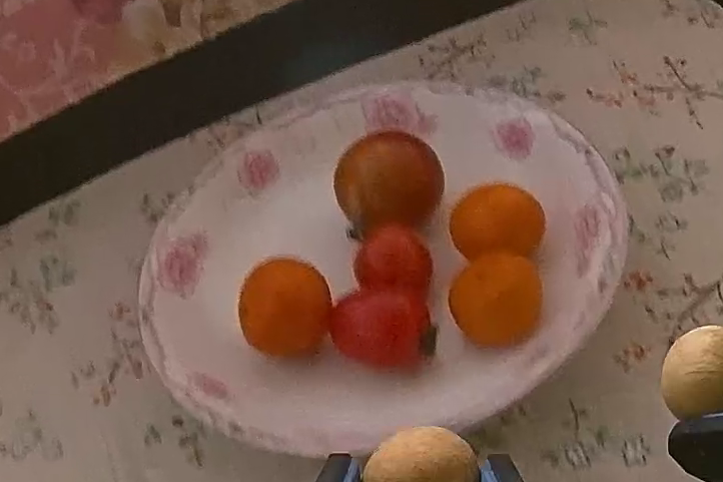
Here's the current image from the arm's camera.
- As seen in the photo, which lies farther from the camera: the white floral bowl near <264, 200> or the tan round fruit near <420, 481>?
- the white floral bowl
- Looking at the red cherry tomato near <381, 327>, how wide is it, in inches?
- 1.4 inches
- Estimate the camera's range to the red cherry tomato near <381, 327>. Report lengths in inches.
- 9.7 inches
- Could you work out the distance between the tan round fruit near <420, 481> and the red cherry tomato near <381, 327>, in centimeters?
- 10.4 centimeters
